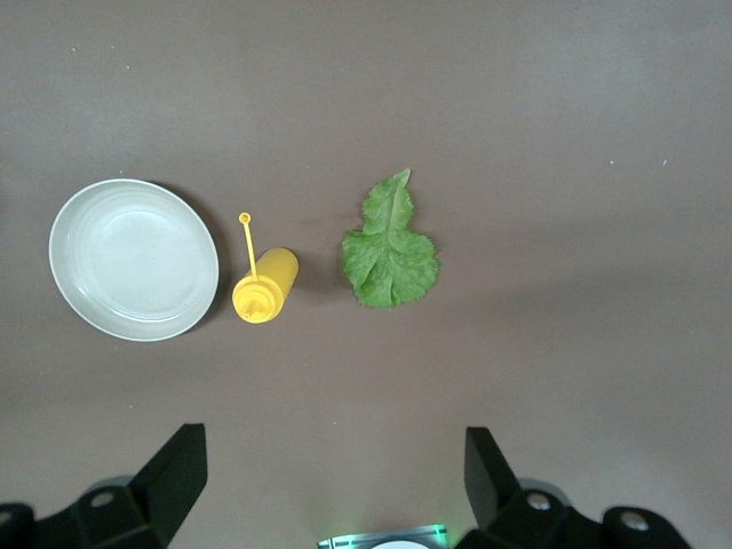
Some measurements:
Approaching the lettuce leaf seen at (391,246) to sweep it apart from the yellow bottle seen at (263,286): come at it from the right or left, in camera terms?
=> left
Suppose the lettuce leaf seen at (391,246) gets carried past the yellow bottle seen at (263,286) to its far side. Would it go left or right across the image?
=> left
